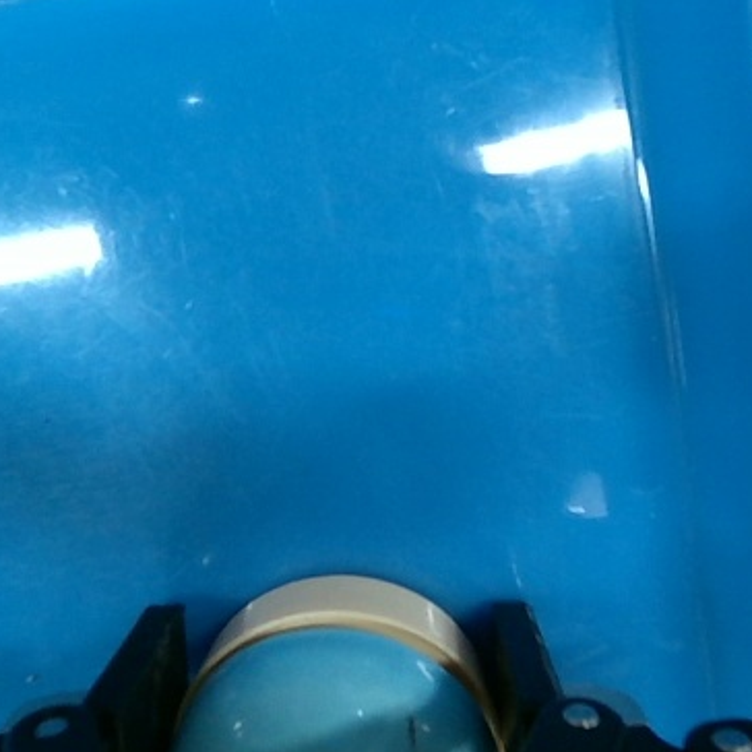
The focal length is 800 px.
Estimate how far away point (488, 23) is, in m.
0.142
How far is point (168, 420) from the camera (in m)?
0.151
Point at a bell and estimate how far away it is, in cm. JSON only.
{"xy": [343, 693], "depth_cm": 12.5}
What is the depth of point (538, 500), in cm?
14.8
